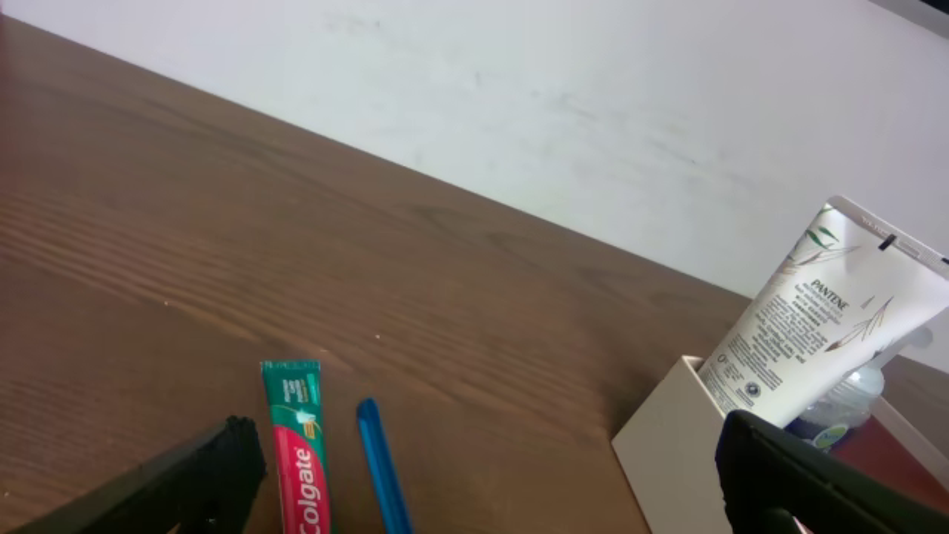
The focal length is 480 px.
How far does the TCP still need to travel forward to reach the level of the tube located at (x=808, y=330)? Answer in a sentence.
Answer:
Measured along the approach axis, the fingertips are short of the tube located at (x=808, y=330) by 14.9 centimetres.
Should the hand be moved left or right to match up with the tube located at (x=808, y=330)? Answer in a sentence.
Answer:
Relative to the end effector, the tube located at (x=808, y=330) falls on the right.
